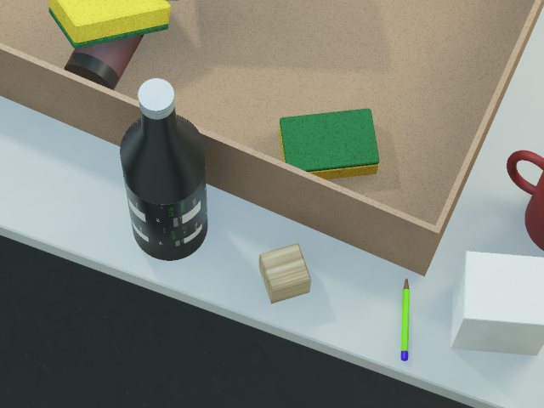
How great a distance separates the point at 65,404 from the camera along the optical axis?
2277 mm

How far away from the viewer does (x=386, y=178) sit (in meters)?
1.62

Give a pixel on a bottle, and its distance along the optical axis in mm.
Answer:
(164, 176), 1406 mm

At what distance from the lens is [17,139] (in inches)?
64.38

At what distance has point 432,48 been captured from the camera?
66.19 inches

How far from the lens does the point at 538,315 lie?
1474mm

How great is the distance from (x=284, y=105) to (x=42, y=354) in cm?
80.3

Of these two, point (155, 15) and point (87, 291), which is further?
point (87, 291)

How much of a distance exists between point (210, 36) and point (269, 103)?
0.10 metres

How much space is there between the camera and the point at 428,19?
5.558 ft

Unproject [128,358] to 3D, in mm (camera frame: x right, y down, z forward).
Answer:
(-207, 223, 2305)

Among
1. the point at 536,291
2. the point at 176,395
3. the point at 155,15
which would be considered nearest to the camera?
the point at 536,291

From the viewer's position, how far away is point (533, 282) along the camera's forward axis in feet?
4.88

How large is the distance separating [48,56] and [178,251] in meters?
0.27

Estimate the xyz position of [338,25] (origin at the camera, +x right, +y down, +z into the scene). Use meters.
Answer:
(0.071, -0.190, 1.690)

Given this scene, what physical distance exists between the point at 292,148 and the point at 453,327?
0.24 m

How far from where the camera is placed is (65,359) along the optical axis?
2302mm

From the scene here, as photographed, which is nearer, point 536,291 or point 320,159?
point 536,291

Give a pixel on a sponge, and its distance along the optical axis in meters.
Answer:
[331,144], 1.603 meters
